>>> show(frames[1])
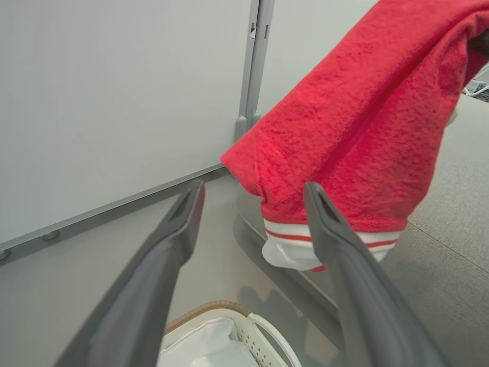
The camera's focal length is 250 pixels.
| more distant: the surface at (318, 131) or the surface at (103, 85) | The surface at (103, 85). |
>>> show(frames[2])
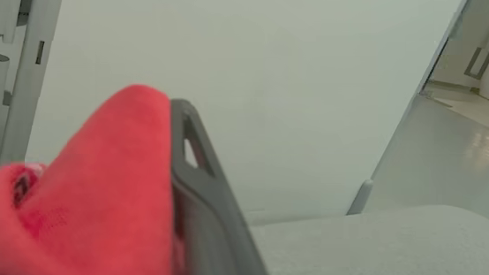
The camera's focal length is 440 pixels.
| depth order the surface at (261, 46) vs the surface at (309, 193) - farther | The surface at (309, 193). |
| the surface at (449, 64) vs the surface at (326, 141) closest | The surface at (326, 141). |
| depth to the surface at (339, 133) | 108.8cm. |
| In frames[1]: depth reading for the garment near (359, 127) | 15.5cm. |
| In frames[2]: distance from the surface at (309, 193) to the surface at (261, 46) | 47.5cm. |
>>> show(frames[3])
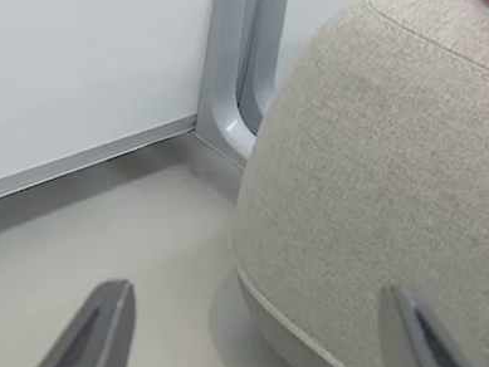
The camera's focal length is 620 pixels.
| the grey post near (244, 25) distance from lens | 69.4cm. |
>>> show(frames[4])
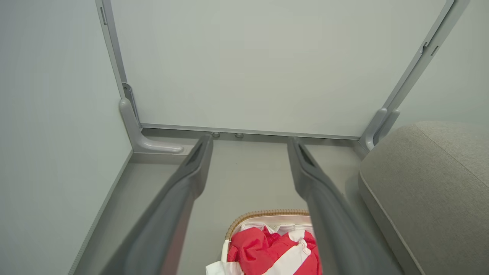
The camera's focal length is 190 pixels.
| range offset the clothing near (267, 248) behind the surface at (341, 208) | 30.1cm. |
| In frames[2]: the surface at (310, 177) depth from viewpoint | 111.3cm. |
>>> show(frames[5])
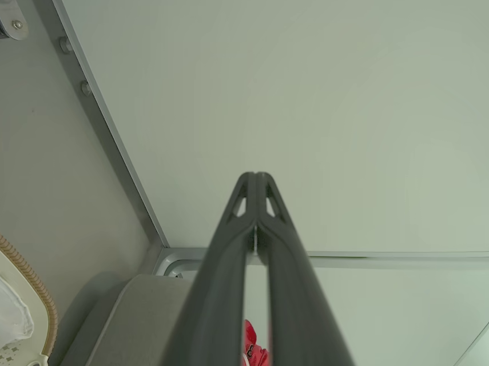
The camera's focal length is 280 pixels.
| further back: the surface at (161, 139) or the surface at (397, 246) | The surface at (397, 246). |
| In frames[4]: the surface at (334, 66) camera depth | 61.5cm. |
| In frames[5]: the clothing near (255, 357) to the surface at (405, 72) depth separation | 14.8cm. |
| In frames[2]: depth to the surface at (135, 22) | 61.6cm. |
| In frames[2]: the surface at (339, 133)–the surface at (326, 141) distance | 4.0cm. |
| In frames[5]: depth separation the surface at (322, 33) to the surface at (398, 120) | 7.3cm. |
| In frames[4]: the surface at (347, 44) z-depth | 57.3cm. |
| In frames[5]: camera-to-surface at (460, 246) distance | 73.5cm. |
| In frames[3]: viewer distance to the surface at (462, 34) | 34.2cm. |
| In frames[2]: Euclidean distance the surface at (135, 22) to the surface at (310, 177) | 64.3cm. |
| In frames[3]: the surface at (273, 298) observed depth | 43.1cm. |
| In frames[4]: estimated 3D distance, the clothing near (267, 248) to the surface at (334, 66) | 57.6cm. |
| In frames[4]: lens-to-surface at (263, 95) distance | 65.9cm. |
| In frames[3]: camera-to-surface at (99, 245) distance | 61.5cm. |
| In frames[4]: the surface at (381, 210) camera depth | 50.1cm. |
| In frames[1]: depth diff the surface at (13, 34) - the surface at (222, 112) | -37.5cm. |
